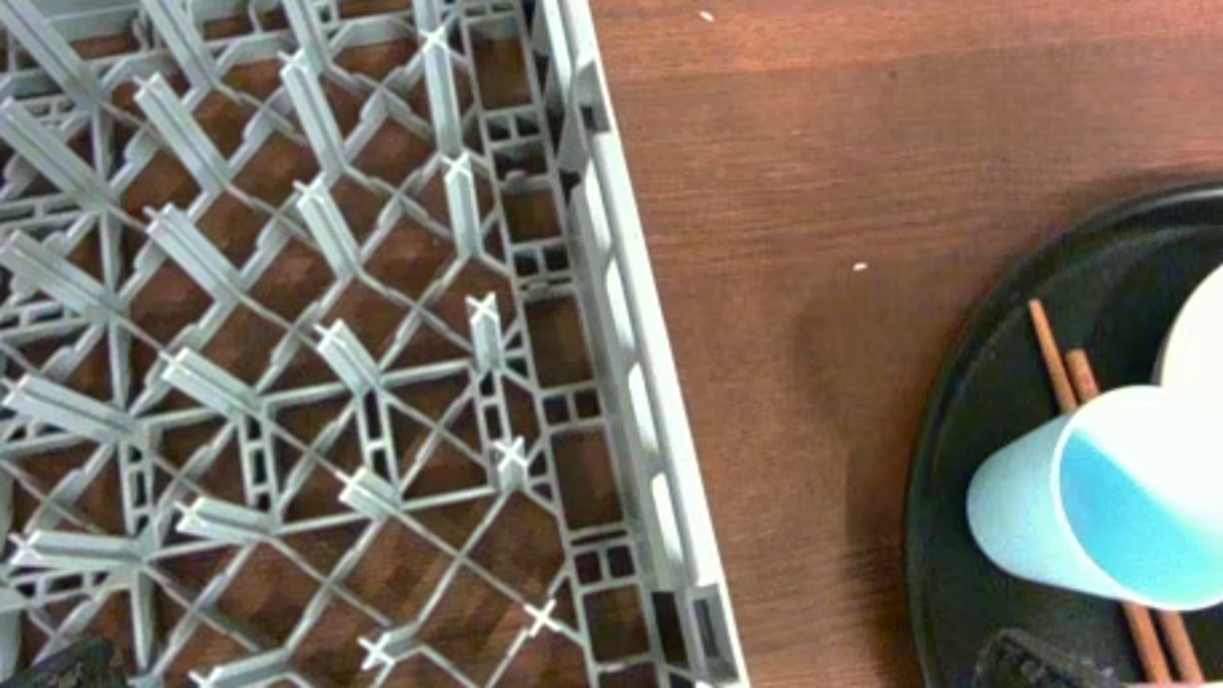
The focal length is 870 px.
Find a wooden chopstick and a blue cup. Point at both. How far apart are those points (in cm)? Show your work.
Wooden chopstick: at (1141, 627), depth ~ 36.5 cm
Blue cup: at (1119, 509), depth ~ 34.1 cm
Offset across the image ~ 5.9 cm
Depth offset = 36.5 - 34.1 = 2.4 cm
Distance = sqrt(offset across the image**2 + depth offset**2) = sqrt(5.9**2 + 2.4**2) = 6.4 cm
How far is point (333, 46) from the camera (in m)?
0.412
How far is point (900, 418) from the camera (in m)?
0.394
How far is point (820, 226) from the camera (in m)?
0.415
